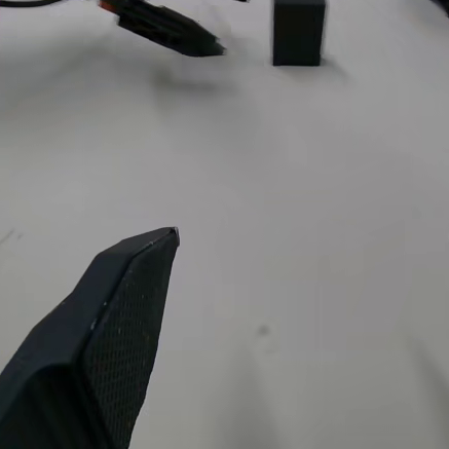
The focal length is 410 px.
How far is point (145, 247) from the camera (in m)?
0.083
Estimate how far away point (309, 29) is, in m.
0.319
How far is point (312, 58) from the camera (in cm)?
33.6
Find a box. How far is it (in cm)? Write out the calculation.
Pixel: (297, 29)
Edge pixels: (272, 30), (323, 30)
Size in the image = 323 − 272 = 51 px
Actual size ≈ 4.0 cm
Depth = focal length × actual size / size in the image = 410 × 4.0 / 51 = 32.2 cm
